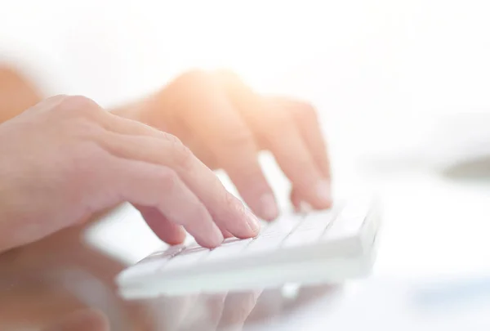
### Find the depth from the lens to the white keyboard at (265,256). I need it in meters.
0.367 meters

